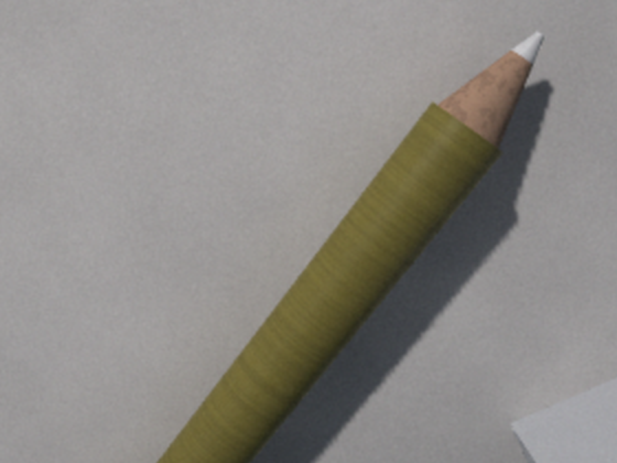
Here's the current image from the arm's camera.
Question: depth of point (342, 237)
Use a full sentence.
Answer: Point (342, 237) lies at roughly 16.5 cm from the camera.

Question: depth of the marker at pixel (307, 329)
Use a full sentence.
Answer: The marker at pixel (307, 329) lies at roughly 16.6 cm from the camera.

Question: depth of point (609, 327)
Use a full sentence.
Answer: Point (609, 327) lies at roughly 19.0 cm from the camera.

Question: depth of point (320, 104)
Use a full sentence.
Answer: Point (320, 104) lies at roughly 16.9 cm from the camera.

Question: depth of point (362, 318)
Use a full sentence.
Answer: Point (362, 318) lies at roughly 16.8 cm from the camera.

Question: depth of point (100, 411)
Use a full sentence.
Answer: Point (100, 411) lies at roughly 18.2 cm from the camera.

